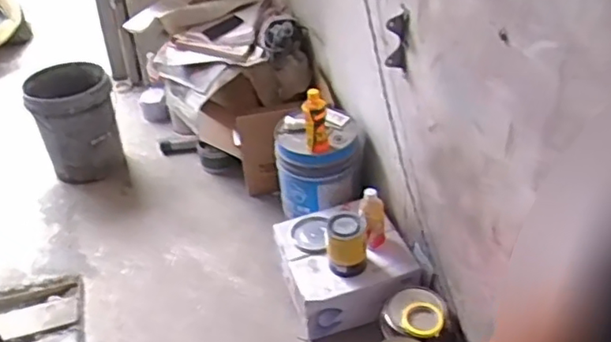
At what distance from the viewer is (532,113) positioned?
107.7 centimetres

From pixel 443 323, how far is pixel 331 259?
0.323 m

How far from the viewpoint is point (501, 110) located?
1.093m

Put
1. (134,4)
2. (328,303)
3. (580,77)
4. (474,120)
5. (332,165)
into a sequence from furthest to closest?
(134,4), (332,165), (328,303), (474,120), (580,77)

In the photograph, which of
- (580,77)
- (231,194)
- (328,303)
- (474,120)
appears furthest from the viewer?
(231,194)

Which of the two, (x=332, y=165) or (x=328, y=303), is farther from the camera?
(x=332, y=165)

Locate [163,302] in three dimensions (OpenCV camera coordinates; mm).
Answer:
(-419, 386, 1812)

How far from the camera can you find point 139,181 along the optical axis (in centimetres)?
237.1

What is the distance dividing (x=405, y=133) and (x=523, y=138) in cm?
49.1

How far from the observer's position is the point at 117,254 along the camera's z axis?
6.601 ft

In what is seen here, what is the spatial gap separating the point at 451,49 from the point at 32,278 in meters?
1.462

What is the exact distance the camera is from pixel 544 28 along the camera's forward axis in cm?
97.9

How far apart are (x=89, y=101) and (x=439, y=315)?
147.7 centimetres

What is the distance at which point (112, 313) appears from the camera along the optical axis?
1.801 meters

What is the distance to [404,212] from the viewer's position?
5.612 ft

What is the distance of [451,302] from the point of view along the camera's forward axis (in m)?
1.550

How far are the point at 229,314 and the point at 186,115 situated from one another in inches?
33.25

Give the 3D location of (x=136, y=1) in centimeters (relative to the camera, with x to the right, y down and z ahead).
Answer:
(-73.0, -73.8, 267.5)

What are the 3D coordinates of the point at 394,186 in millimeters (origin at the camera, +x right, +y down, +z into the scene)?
(250, 43, 1729)

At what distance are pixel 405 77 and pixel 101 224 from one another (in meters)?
1.252

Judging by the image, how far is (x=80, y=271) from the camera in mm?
1967

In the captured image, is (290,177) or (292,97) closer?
(290,177)

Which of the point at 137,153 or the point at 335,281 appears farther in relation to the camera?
the point at 137,153
